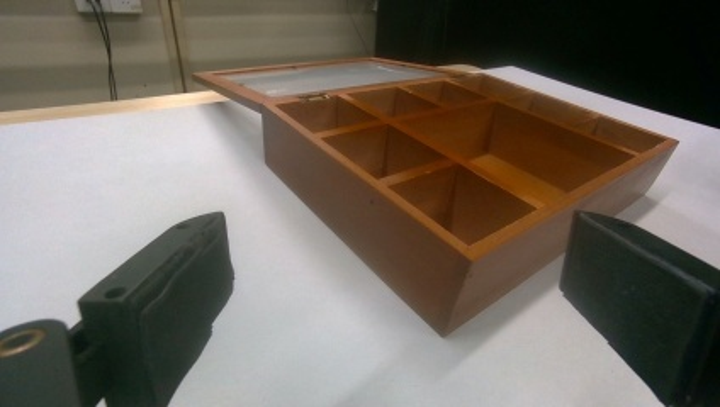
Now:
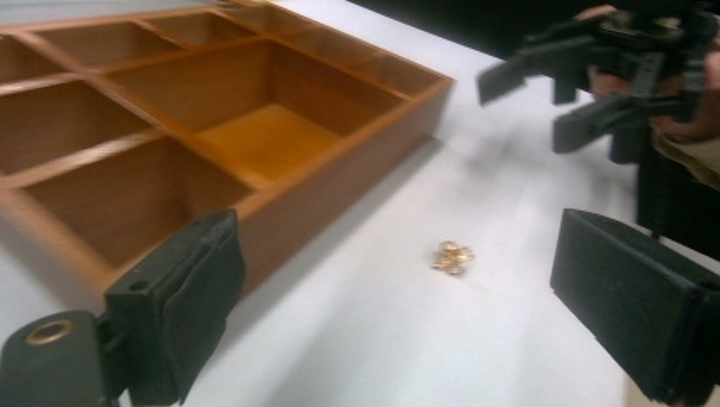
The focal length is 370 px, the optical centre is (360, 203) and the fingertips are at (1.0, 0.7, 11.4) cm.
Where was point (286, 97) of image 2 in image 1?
[501, 149]
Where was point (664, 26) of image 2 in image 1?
out of view
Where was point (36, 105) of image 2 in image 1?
[362, 140]
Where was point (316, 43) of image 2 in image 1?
[528, 106]
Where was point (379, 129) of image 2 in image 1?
[618, 176]
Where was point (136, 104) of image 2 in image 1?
[427, 142]
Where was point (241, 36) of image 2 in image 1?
[476, 98]
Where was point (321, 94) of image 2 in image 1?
[540, 147]
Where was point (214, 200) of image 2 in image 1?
[482, 216]
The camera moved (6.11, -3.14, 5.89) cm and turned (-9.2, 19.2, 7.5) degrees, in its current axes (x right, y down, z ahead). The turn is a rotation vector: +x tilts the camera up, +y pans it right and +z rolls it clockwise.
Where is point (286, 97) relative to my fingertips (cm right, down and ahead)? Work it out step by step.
Match in image 1: (501, 149)
Lens distortion: small
With the camera's turn undone = (501, 149) rotated by (9.2, -19.2, -7.5) degrees = (362, 82)
Disparity in x = 362 − 286 = 76 px
Pixels from centre = 362 − 360 = 2 px
Depth = (focal length × move right − pixels from centre × move ahead) ÷ disparity = (370 × 6.11 − 2 × 5.89) ÷ 76 = (2260.7 − 11.78) ÷ 76 = 2248.92 ÷ 76 = 29.6 cm
Right of the camera = (x − centre x) × depth ÷ focal length = (286 − 360) × 29.6 ÷ 370 = -5.9 cm
Down from the camera = (y − centre y) × depth ÷ focal length = (97 − 203) × 29.6 ÷ 370 = -8.5 cm
From the fingertips = (right, down, depth) − fingertips = (-5.9, -8.5, 29.6) − (1.0, 0.7, 11.4) = (-6.9, -9.2, 18.2) cm
Would the fingertips close on that exact spot? no
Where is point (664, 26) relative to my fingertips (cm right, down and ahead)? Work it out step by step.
Match in image 1: out of view, so can't triangulate
Depth by eye ≈ 22.9 cm
Right of the camera ≈ 19.0 cm
Down from the camera ≈ -11.1 cm
From the fingertips = (right, down, depth) − fingertips = (19.0, -11.1, 22.9) − (1.0, 0.7, 11.4) = (18.0, -11.8, 11.5) cm
Would the fingertips close on that exact spot? no
